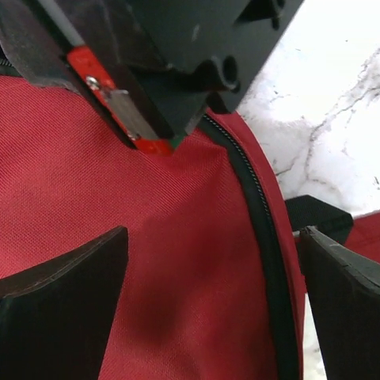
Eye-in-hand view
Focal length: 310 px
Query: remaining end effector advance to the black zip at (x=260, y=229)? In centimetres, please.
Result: 0.6 cm
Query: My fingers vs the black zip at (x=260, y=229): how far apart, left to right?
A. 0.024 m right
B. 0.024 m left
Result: A
